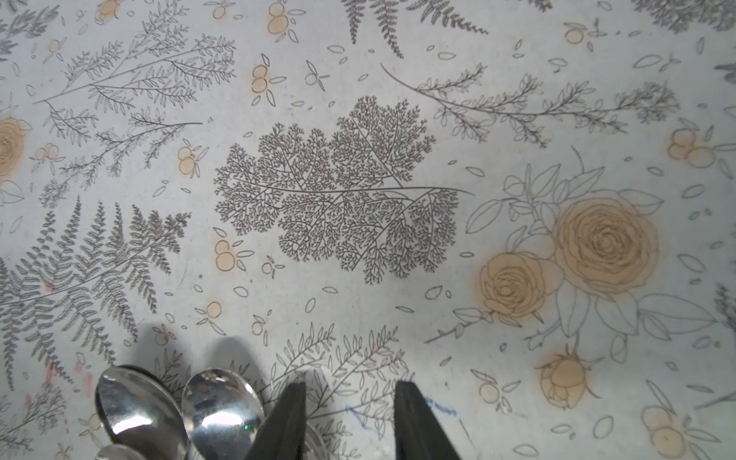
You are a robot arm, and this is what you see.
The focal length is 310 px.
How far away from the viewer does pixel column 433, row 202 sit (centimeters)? roughly 15.2cm
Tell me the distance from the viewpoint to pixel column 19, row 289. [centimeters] roughly 18.2cm
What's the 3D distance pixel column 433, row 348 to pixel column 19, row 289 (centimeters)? roughly 24.8cm
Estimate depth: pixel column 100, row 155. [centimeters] roughly 18.5cm
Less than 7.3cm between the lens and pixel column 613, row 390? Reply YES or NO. NO
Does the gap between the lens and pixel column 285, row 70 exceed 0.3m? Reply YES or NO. NO
